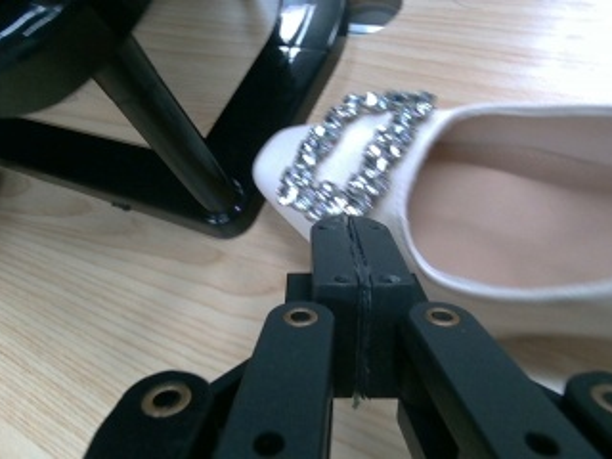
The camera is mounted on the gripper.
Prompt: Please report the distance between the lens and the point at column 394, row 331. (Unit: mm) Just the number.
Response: 79

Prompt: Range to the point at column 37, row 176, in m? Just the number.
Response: 0.229

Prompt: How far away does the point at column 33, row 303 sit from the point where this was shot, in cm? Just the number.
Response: 19.3

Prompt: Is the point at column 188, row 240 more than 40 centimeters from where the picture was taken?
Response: no

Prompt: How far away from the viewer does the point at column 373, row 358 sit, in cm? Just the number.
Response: 8.0

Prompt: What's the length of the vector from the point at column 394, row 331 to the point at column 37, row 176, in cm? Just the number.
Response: 22.8

